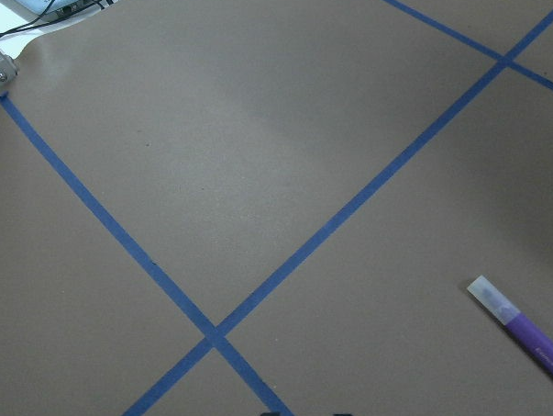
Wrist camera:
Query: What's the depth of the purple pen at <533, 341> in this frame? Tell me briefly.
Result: I'd say 30 centimeters.
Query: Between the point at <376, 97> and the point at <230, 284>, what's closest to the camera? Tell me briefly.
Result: The point at <230, 284>, it seems.
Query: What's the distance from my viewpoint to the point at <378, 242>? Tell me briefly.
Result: 35 centimeters.
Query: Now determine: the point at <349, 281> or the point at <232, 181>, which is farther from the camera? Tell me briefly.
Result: The point at <232, 181> is deeper.
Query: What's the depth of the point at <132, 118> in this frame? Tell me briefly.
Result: About 43 centimeters from the camera.
